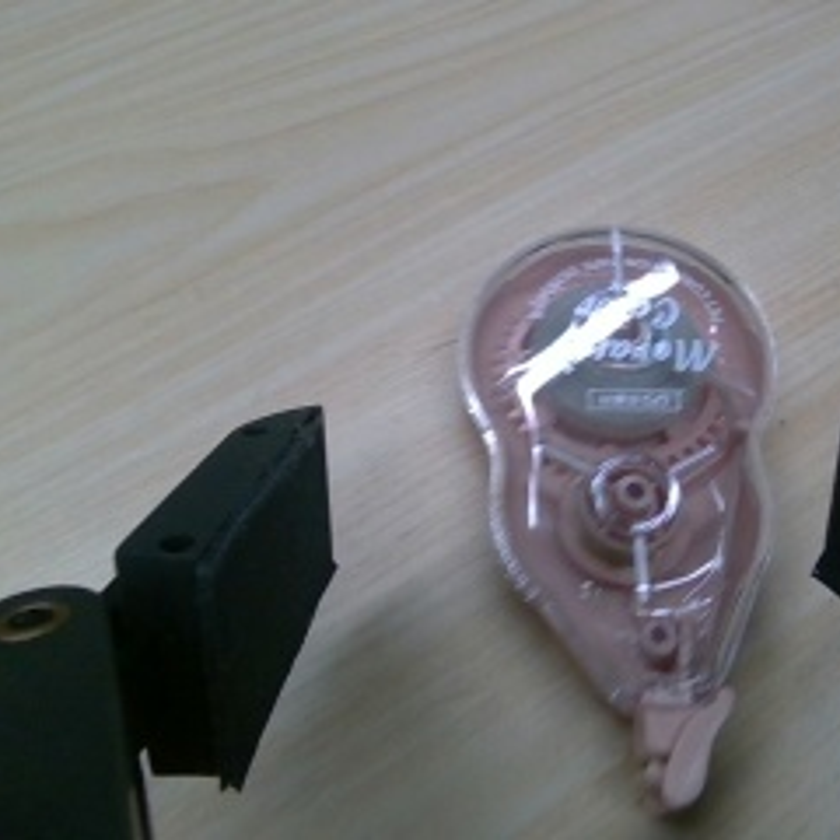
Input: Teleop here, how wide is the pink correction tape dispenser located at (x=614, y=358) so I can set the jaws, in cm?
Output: 4.2 centimeters
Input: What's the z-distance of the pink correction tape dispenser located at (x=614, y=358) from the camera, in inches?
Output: 5.1 inches
